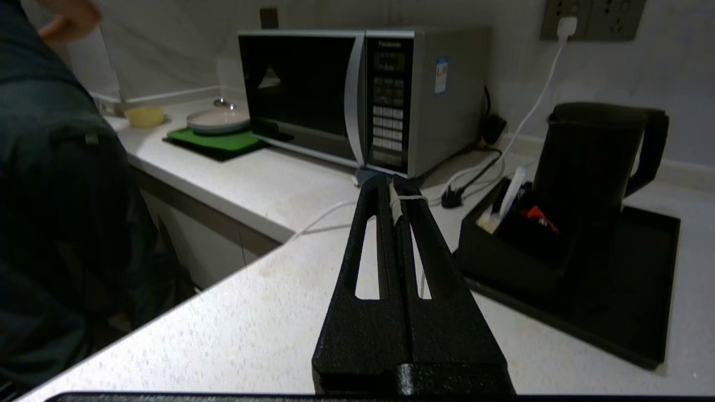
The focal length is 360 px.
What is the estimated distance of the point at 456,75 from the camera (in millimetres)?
717

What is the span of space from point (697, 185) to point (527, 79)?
0.388 meters

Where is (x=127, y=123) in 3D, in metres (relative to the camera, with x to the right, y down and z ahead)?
(-0.770, -0.279, 1.191)

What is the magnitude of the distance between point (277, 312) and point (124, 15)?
129.1cm

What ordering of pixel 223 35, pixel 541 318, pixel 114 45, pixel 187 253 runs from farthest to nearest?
pixel 223 35, pixel 114 45, pixel 187 253, pixel 541 318

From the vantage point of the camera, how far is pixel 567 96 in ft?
2.528

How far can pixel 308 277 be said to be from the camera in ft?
1.600

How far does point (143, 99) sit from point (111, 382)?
126.8 centimetres

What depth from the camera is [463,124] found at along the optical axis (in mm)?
814

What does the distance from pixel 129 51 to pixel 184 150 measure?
60.6 centimetres

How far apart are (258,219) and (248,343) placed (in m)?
0.295

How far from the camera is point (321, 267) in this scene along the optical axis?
1.663 feet

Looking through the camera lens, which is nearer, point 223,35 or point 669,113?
point 669,113

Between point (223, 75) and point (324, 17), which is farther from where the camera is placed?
point (223, 75)

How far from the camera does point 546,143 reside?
54.6cm

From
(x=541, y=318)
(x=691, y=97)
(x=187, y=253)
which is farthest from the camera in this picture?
(x=187, y=253)

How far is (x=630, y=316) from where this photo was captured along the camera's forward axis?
1.343ft

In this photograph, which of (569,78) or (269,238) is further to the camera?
(569,78)

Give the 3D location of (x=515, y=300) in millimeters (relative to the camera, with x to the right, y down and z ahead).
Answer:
(180, 108, 419)

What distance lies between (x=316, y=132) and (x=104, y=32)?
3.095 feet

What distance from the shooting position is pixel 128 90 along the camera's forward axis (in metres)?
1.293

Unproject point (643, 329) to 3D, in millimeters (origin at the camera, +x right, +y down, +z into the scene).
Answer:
(310, 133, 392)

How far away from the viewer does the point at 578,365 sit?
14.29 inches
